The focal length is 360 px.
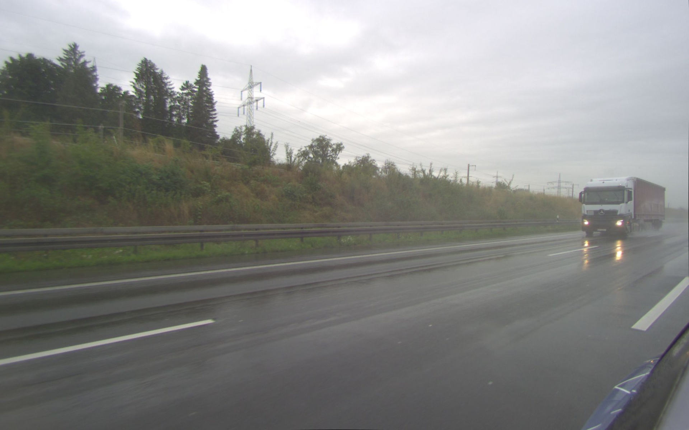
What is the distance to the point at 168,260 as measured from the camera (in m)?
10.6

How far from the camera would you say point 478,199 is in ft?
109

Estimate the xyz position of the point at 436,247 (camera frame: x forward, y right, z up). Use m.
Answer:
(14.50, 3.94, -1.41)

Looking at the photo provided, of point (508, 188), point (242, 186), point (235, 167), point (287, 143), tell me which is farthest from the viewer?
point (508, 188)

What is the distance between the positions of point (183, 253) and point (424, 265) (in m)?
7.15

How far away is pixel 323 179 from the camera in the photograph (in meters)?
24.1

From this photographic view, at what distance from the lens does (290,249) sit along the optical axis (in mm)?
13244

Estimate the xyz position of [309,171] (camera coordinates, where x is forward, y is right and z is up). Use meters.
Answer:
(23.12, -1.99, 2.45)

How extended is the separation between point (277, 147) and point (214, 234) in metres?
11.9

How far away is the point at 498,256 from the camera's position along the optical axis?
1111 cm

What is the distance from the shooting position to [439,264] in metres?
8.54

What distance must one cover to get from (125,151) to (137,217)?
4032 mm

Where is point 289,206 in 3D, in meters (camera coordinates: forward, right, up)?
(19.06, -2.72, 0.21)

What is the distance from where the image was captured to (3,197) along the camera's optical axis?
1211cm

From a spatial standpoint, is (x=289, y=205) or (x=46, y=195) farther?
(x=289, y=205)

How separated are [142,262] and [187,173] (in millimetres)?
8208

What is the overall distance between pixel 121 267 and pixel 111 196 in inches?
244

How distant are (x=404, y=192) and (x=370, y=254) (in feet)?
56.1

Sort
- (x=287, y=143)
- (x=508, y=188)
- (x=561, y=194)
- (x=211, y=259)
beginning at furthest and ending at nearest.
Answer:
(x=561, y=194) > (x=508, y=188) > (x=287, y=143) > (x=211, y=259)

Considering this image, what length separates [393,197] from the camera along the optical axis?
25899mm

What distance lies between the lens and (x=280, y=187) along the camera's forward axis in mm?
21202

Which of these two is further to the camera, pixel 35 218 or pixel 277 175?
pixel 277 175

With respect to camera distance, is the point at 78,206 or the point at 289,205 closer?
the point at 78,206
